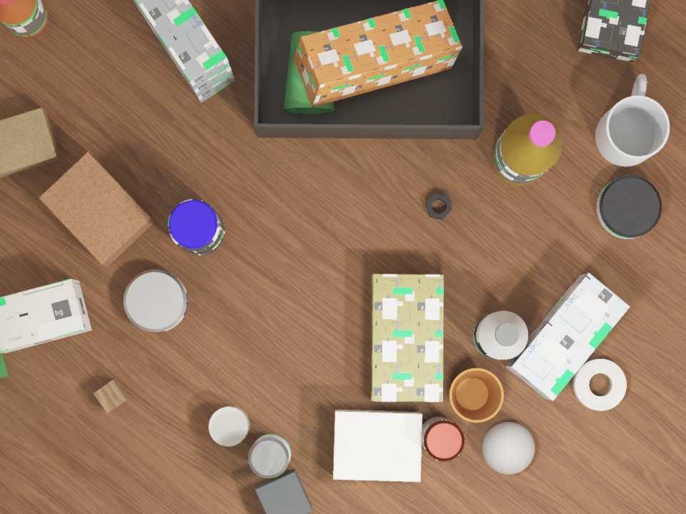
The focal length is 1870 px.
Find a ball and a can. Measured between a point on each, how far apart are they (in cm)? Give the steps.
Ball: pixel (508, 447), depth ≈ 247.7 cm
Can: pixel (629, 207), depth ≈ 253.0 cm
Gap across the image ≈ 36.2 cm
Depth gap = 253.0 − 247.7 = 5.3 cm
Total distance = √(gap across the image² + depth gap²) = √(36.2² + 5.3²) = 36.6 cm
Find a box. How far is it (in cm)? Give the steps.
Location: (407, 338)
Edge pixels: (407, 274), (407, 401)
Size in the image = 401 − 274 = 127 px
Real size ≈ 16.9 cm
Distance from the camera = focal length × real size / size in the image = 1870 × 16.9 / 127 = 248.8 cm
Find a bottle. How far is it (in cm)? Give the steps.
Location: (500, 335)
Edge pixels: (500, 311), (500, 359)
Size in the image = 359 − 311 = 48 px
Real size ≈ 6.2 cm
Distance from the camera = focal length × real size / size in the image = 1870 × 6.2 / 48 = 241.5 cm
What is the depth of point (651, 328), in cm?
255.7
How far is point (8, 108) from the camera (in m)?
2.57
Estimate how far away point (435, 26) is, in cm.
248.7
